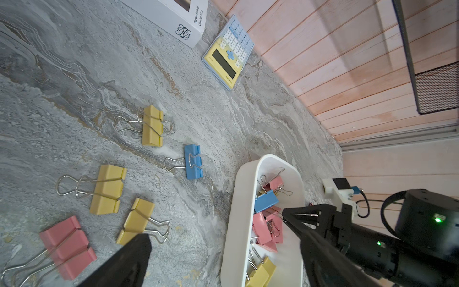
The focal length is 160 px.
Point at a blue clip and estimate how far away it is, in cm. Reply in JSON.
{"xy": [193, 162], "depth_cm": 24.7}
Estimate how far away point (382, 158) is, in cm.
66.9
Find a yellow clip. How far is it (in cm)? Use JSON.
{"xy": [109, 185], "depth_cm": 18.0}
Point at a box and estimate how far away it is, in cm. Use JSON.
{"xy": [179, 16], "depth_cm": 24.1}
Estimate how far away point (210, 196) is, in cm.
27.7
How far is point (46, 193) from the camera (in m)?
0.16
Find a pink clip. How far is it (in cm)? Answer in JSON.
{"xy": [74, 252], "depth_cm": 15.8}
